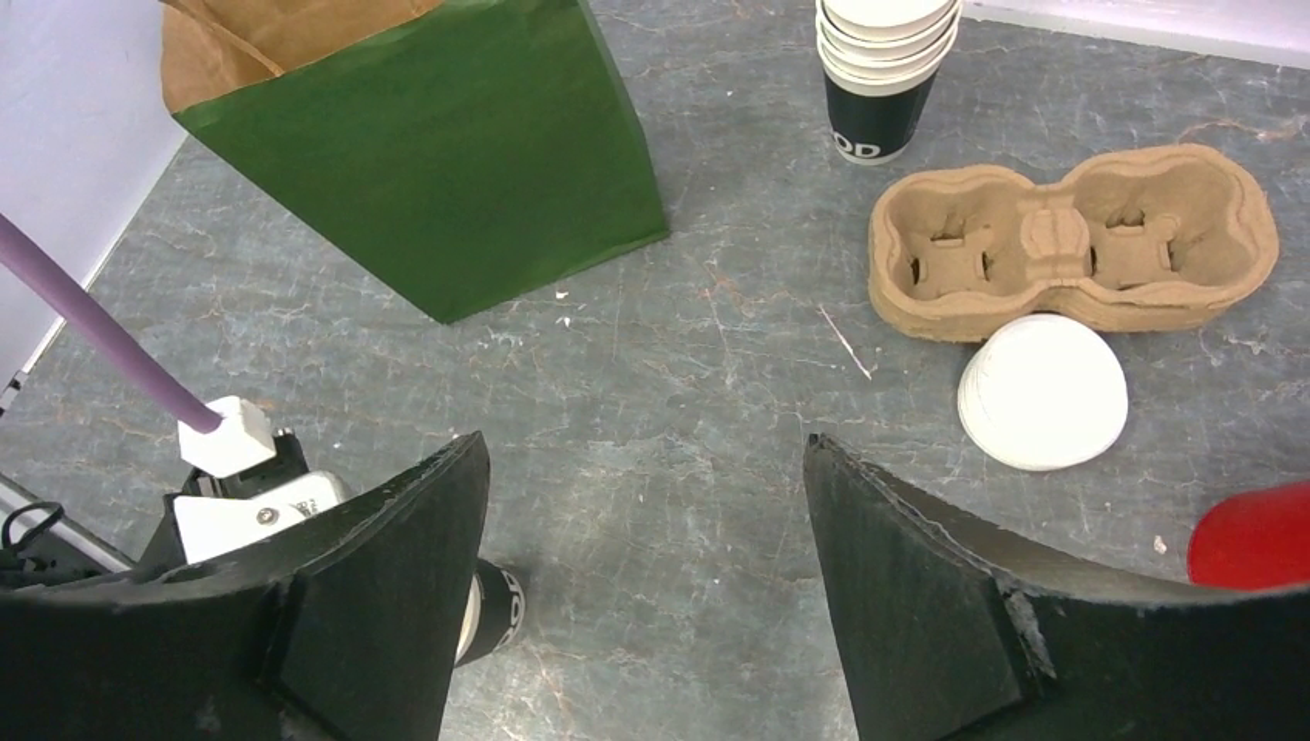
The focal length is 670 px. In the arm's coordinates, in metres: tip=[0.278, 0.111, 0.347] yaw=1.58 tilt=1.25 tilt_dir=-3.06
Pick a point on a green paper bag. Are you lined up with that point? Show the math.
Green paper bag: at (425, 119)
Going straight down, the gripper lands at: (751, 565)
Offset right in the picture ≈ -0.152 m
Offset up in the picture ≈ 0.222 m
Picture right, in the arm's axes = (cos(yaw), sin(yaw)) = (cos(1.58), sin(1.58)) = (-0.009, 1.000)
Picture up, in the arm's axes = (-sin(yaw), cos(yaw)) = (-1.000, -0.009)
Move = offset right × picture right + offset up × picture up = -0.152 × (-0.009, 1.000) + 0.222 × (-1.000, -0.009) = (-0.221, -0.154) m
Goal = tip + move = (0.278, 0.111) + (-0.221, -0.154) = (0.057, -0.043) m
Length of the move = √((-0.221)² + (-0.154)²) = 0.269 m
Lined up (within 0.02 m)? 0.269 ≥ 0.02, so no
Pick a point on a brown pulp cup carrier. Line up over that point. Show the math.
Brown pulp cup carrier: at (1130, 247)
Going straight down, the gripper lands at: (751, 565)
Offset right in the picture ≈ 0.258 m
Offset up in the picture ≈ 0.192 m
Picture right, in the arm's axes = (cos(yaw), sin(yaw)) = (cos(1.58), sin(1.58)) = (-0.009, 1.000)
Picture up, in the arm's axes = (-sin(yaw), cos(yaw)) = (-1.000, -0.009)
Move = offset right × picture right + offset up × picture up = 0.258 × (-0.009, 1.000) + 0.192 × (-1.000, -0.009) = (-0.194, 0.256) m
Goal = tip + move = (0.278, 0.111) + (-0.194, 0.256) = (0.084, 0.367) m
Length of the move = √((-0.194)² + 0.256²) = 0.321 m
Lined up to begin with (within 0.02 m)? 0.321 ≥ 0.02, so no
